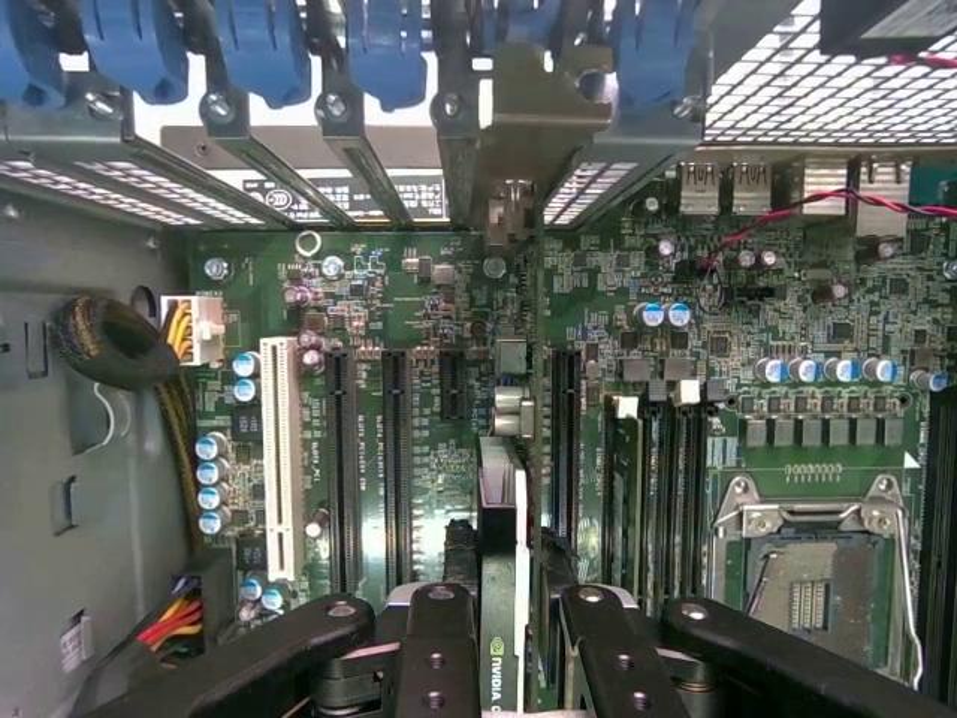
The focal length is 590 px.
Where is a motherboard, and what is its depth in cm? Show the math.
Location: (715, 425)
Edge pixels: (196, 381), (924, 450)
Size in the image = sqrt((924 - 196)^2 + (450 - 381)^2) = 731 px
True size ≈ 27.6 cm
Depth = focal length * true size / size in the image = 590 * 27.6 / 731 = 22.3 cm
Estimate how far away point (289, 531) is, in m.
0.207
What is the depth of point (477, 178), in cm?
13.7
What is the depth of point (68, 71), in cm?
9.9
